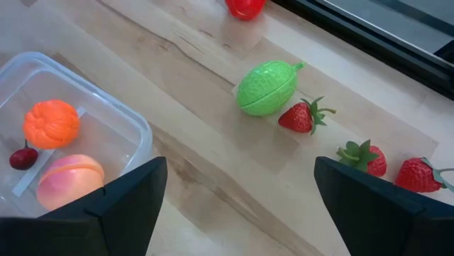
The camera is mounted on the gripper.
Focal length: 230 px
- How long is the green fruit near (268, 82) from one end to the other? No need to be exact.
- roughly 7 cm
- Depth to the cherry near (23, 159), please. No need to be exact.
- roughly 24 cm
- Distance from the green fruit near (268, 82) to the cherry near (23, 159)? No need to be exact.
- roughly 27 cm
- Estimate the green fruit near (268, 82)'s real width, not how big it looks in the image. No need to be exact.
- roughly 5 cm
